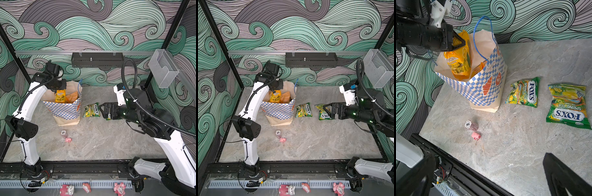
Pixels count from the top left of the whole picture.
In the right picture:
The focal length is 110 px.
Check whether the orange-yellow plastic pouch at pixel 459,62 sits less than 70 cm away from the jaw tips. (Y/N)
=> Y
